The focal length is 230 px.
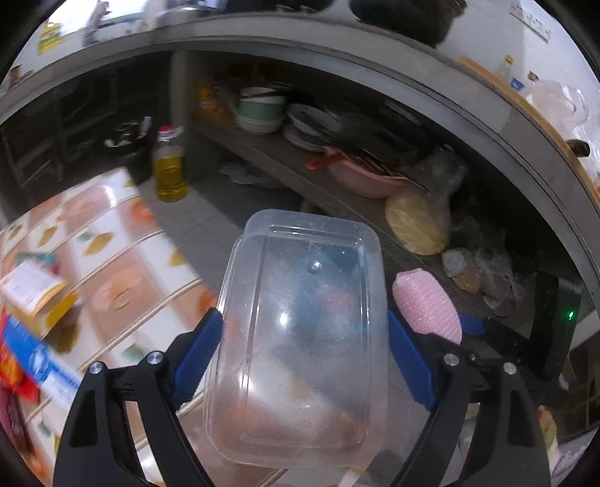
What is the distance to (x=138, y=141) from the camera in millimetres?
768

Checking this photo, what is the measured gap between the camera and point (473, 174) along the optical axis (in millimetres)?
615

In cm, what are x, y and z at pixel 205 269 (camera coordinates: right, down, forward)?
(-33.3, 6.0, 76.3)

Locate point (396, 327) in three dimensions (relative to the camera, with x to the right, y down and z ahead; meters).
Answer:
(0.046, 0.036, 0.099)

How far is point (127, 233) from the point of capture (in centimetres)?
24.3

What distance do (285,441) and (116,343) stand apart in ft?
0.625

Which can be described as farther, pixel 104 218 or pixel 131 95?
pixel 131 95

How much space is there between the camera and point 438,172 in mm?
489

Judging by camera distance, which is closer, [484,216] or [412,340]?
[412,340]

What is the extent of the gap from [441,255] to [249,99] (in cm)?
71.6

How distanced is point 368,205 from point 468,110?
37.7 cm

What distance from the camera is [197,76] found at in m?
0.609

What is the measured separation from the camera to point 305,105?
69.7 cm

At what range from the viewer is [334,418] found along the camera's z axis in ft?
0.347

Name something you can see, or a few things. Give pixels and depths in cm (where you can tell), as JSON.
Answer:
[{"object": "fruit-patterned cloth", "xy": [113, 255], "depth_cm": 22.0}, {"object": "pink basin", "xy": [360, 180], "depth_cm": 53.2}, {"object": "box", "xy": [300, 337]}, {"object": "concrete shelf", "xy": [285, 161], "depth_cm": 62.3}]

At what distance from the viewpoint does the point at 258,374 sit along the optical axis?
0.115 metres

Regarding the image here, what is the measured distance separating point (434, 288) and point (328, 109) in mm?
799
